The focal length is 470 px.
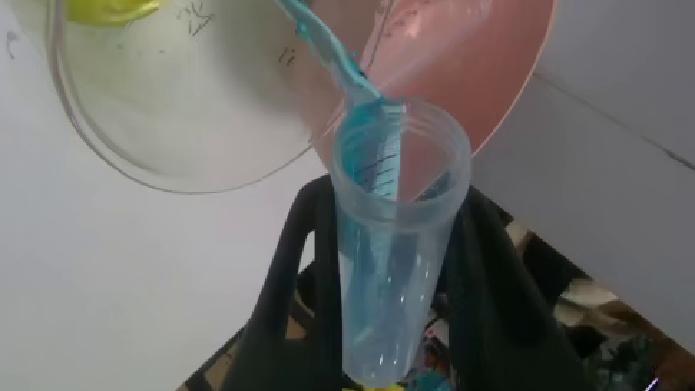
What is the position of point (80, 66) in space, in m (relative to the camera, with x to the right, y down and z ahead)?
(-0.104, -0.050, 0.183)

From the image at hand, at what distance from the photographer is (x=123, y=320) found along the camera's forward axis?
0.957 feet

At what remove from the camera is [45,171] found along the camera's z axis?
7.85 inches

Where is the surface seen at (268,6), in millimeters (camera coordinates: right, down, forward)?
(-37, -88, 221)

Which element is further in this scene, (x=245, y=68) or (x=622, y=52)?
(x=622, y=52)

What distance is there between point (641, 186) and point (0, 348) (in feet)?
1.610

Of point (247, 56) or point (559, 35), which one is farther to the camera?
point (559, 35)

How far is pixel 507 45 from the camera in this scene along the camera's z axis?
0.896ft

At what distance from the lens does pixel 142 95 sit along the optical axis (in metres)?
0.207

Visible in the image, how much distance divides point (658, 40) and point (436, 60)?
142 millimetres

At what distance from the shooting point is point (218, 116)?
0.241 m

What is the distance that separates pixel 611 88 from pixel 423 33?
177mm

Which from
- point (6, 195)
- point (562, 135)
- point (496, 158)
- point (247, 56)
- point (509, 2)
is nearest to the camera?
point (6, 195)

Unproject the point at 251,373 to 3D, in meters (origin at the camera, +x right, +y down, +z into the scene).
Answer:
(-0.016, 0.029, 0.074)

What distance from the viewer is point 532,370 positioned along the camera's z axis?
73mm

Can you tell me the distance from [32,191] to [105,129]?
41 millimetres

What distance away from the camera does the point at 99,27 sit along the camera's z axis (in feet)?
0.589

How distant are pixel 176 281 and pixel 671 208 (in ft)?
1.352

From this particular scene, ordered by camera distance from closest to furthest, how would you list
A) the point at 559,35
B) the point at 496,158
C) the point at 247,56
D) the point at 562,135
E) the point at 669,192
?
the point at 247,56
the point at 559,35
the point at 669,192
the point at 562,135
the point at 496,158

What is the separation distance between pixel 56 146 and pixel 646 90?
14.44 inches

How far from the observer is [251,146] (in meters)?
0.270

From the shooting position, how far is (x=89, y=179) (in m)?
0.216

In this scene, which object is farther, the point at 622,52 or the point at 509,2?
the point at 622,52
